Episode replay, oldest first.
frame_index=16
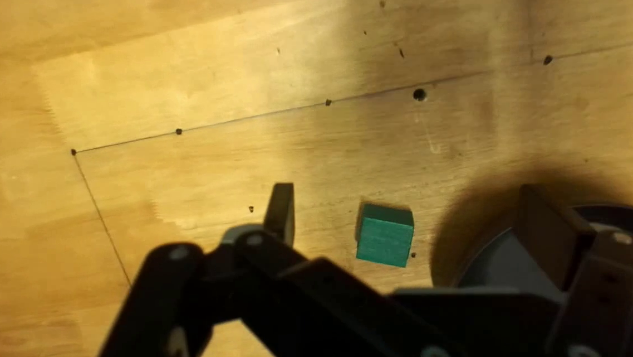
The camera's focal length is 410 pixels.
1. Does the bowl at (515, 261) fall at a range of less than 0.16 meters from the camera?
nope
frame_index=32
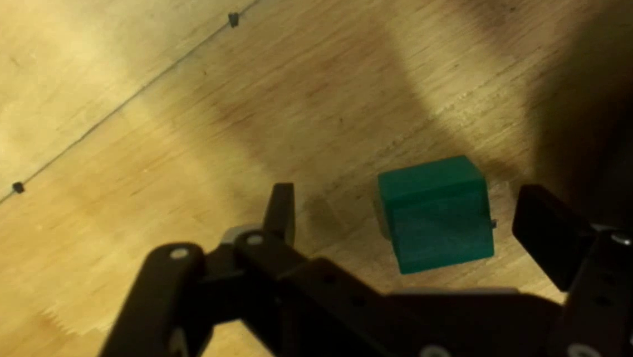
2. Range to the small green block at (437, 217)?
Its depth is about 0.153 meters.
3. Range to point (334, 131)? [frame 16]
Maybe 0.365 meters.
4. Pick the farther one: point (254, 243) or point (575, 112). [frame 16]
The farther one is point (575, 112).
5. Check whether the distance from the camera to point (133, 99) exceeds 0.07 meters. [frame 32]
yep
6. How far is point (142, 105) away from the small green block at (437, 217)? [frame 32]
0.132 meters or so.
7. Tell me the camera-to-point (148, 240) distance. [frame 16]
Estimated at 0.429 meters.
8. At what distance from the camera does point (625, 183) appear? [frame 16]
0.335 meters.
